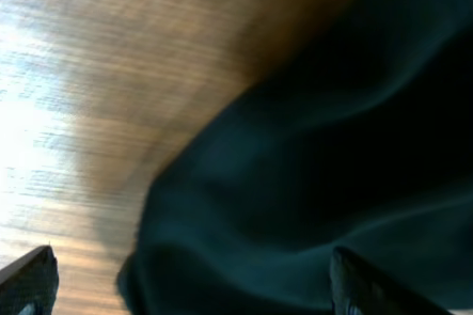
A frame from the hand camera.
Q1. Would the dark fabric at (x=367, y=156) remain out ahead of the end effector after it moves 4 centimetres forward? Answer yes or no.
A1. no

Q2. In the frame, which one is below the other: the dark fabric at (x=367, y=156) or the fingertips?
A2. the fingertips

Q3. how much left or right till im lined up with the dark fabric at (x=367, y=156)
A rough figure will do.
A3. right 5 centimetres

